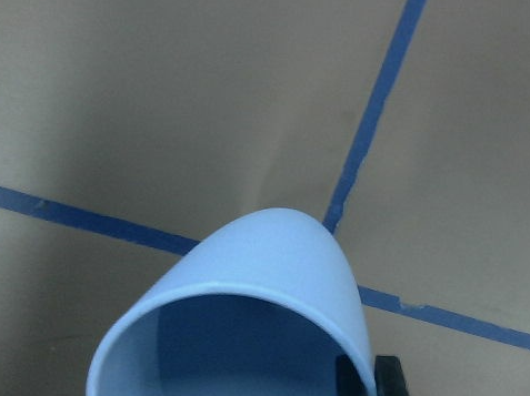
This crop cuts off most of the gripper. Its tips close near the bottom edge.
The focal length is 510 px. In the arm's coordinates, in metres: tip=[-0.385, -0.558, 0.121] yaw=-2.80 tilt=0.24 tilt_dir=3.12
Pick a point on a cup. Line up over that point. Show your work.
Cup: at (228, 347)
Going straight down, the gripper lands at: (298, 269)
Offset right in the picture ≈ -0.040 m
Offset up in the picture ≈ -0.008 m
Picture right, in the arm's axes = (cos(yaw), sin(yaw)) = (cos(-2.80), sin(-2.80)) = (-0.942, -0.335)
Picture up, in the arm's axes = (-sin(yaw), cos(yaw)) = (0.335, -0.942)
Move = offset right * picture right + offset up * picture up = -0.040 * (-0.942, -0.335) + (-0.008) * (0.335, -0.942) = (0.035, 0.021) m
Goal = tip + move = (-0.385, -0.558) + (0.035, 0.021) = (-0.350, -0.537) m
Distance to move = sqrt(0.035^2 + 0.021^2) = 0.041 m
Lined up before the move (within 0.02 m)? 0.041 >= 0.02, so no
